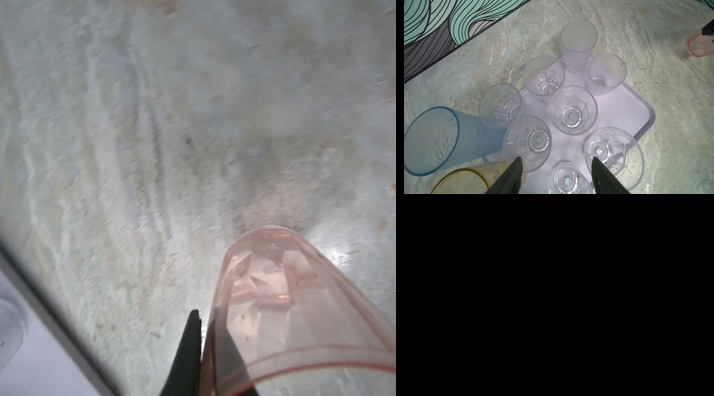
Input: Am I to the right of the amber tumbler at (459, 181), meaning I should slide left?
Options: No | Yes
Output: Yes
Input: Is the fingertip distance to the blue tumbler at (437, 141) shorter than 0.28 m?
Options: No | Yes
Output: Yes
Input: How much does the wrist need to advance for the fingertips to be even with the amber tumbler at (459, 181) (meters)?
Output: 0.016 m
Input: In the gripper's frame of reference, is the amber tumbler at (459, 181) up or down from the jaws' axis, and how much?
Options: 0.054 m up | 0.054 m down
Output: 0.054 m down
